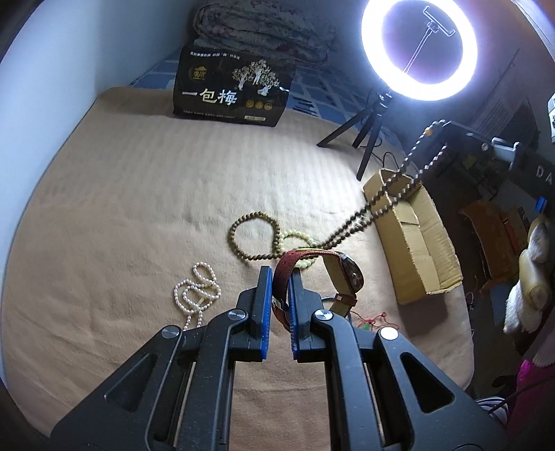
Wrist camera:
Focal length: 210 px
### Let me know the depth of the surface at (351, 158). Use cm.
Roughly 49.6 cm from the viewpoint.

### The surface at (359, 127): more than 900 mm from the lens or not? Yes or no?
no

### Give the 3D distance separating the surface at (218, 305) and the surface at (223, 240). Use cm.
approx 8.7 cm

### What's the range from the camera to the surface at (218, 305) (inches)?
Roughly 9.0 in.

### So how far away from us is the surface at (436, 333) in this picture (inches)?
Estimated at 11.5 in.

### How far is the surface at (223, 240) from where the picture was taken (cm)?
About 27.6 cm.

